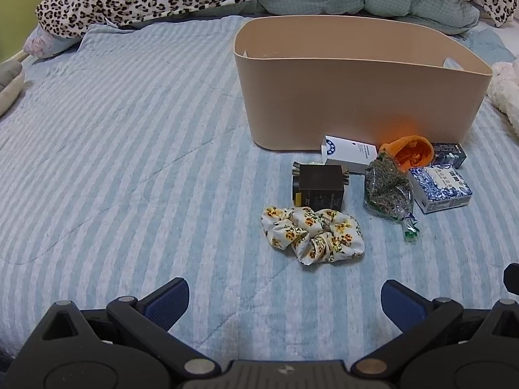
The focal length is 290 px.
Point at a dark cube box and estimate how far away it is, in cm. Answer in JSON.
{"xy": [319, 188], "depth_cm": 24.8}
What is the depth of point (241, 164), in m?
0.306
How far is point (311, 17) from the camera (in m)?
0.357
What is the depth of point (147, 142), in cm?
33.1
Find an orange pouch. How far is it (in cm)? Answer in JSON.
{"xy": [411, 151], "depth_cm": 29.0}
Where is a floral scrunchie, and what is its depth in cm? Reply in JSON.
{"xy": [313, 236], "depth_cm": 23.7}
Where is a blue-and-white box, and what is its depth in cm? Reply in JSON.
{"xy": [440, 188], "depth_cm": 26.0}
